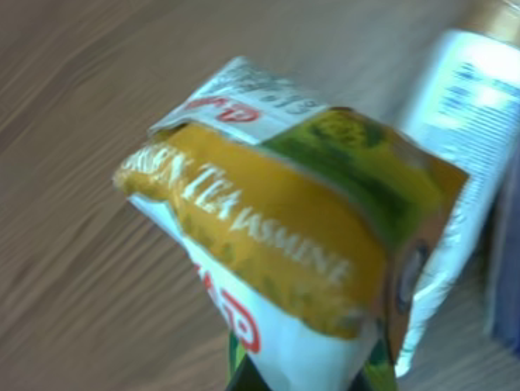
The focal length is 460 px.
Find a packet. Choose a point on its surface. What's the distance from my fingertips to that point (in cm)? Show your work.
Where the fingertips would meet: pixel (298, 351), depth ≈ 9.5 cm
Packet: pixel (301, 201), depth ≈ 6.3 cm
Ahead = object depth − fingertip depth = 6.3 − 9.5 = -3.2 cm
Right of the fingertips ≈ 0.0 cm
Down from the fingertips ≈ -3.2 cm
Distance = √(ahead² + right² + down²) = √((-3.2)² + 0.0² + (-3.2)²) = 4.5 cm
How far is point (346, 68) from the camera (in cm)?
27.0
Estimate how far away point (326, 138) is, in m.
0.073
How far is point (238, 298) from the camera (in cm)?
6.4
